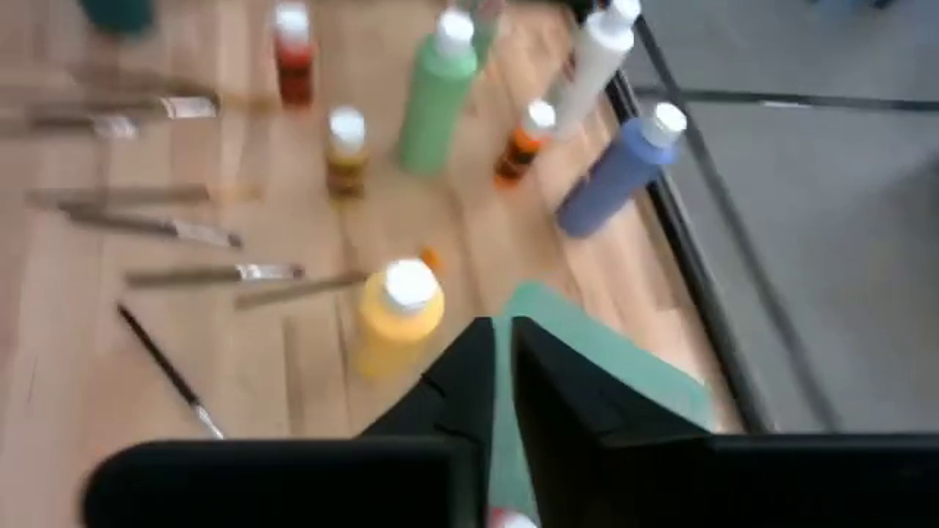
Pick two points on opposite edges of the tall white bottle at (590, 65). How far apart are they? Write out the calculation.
Physical size ≈ 4.6 cm
Endpoints: (570, 54), (610, 76)
Apparent size = √((610 - 570)² + (76 - 54)²) = 46 px
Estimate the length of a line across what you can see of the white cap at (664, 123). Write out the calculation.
Physical size ≈ 3.3 cm
Endpoints: (648, 140), (679, 109)
Apparent size = √((679 - 648)² + (140 - 109)²) = 44 px
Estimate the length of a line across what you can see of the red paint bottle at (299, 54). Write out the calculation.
Physical size ≈ 3.3 cm
Endpoints: (275, 54), (313, 54)
Apparent size = 313 - 275 = 38 px
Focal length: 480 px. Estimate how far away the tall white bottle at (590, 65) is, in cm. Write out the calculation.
Depth = focal length · physical size / apparent size = 480 · 4.6 / 46 = 48.0 cm
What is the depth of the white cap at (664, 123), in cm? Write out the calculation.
Depth = focal length · physical size / apparent size = 480 · 3.3 / 44 = 36.0 cm
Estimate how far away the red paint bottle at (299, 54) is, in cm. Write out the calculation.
Depth = focal length · physical size / apparent size = 480 · 3.3 / 38 = 41.7 cm
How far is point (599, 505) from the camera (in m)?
0.060
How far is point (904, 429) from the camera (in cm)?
157.1
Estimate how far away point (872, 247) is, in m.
1.943
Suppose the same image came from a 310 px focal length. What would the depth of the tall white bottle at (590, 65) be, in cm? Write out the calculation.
Depth = focal length · physical size / apparent size = 310 · 4.6 / 46 = 31.0 cm
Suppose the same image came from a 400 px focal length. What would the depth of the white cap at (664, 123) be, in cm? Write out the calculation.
Depth = focal length · physical size / apparent size = 400 · 3.3 / 44 = 30.0 cm
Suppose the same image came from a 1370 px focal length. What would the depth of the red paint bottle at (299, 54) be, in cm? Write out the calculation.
Depth = focal length · physical size / apparent size = 1370 · 3.3 / 38 = 119.0 cm
